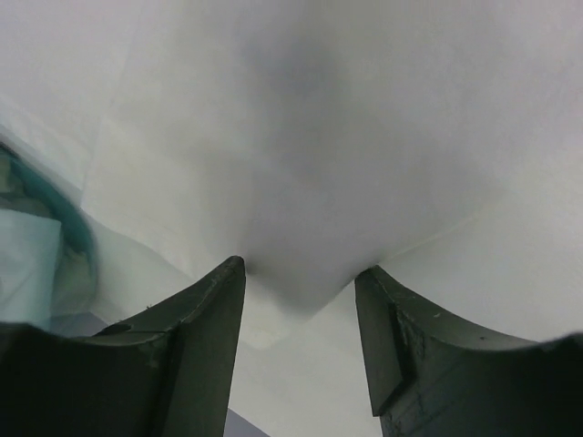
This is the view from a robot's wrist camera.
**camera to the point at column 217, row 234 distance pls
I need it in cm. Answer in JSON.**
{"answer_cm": 17.5}

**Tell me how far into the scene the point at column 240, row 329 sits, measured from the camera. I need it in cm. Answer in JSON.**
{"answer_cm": 22.6}

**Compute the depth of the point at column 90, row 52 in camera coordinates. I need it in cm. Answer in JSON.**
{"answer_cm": 13.6}

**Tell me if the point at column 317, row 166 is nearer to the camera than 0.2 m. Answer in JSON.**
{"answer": true}

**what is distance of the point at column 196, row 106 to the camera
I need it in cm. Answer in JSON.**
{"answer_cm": 13.2}

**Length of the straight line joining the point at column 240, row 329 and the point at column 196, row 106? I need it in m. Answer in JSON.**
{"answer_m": 0.147}

